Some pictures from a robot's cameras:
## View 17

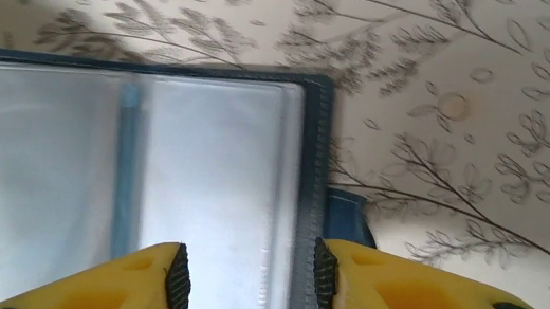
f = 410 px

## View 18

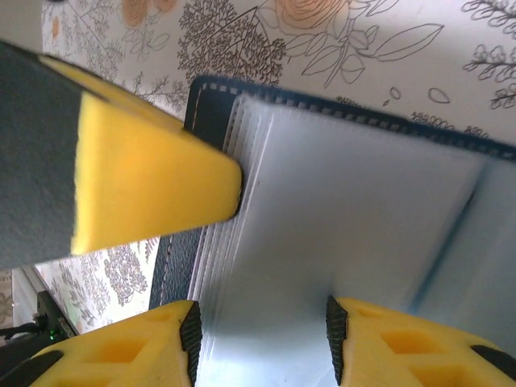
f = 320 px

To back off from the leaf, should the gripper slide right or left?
left
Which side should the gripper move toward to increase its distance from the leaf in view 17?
left
